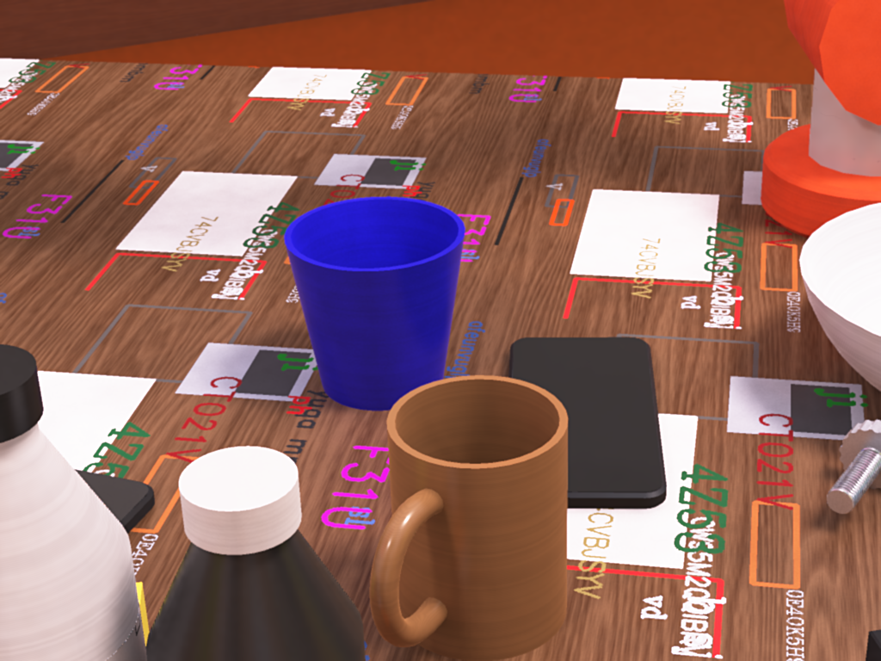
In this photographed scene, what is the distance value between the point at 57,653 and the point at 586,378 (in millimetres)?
395

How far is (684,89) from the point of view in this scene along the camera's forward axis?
114.5cm

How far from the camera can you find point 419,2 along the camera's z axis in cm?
413.3

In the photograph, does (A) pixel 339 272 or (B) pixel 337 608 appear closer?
(B) pixel 337 608

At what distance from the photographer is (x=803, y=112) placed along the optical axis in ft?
3.60

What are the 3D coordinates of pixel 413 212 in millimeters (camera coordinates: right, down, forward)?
(-13, -57, 782)

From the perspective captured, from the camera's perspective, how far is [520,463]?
561 mm

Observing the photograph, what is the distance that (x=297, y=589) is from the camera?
41.1 centimetres

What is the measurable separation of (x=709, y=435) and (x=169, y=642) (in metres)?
0.37

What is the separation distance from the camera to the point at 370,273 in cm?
71.3

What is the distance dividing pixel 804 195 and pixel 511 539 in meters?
0.40

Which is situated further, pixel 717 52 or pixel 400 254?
pixel 717 52

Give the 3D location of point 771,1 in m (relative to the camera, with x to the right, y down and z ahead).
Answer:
(0.827, -0.823, 4.047)

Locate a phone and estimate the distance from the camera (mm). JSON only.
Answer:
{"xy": [601, 416], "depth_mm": 734}

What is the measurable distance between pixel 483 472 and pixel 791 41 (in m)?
3.37

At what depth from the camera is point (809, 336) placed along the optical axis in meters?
0.81

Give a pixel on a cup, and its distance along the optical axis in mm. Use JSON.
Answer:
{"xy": [378, 309], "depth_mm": 725}

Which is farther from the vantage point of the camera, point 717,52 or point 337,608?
point 717,52

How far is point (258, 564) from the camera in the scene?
0.41 m
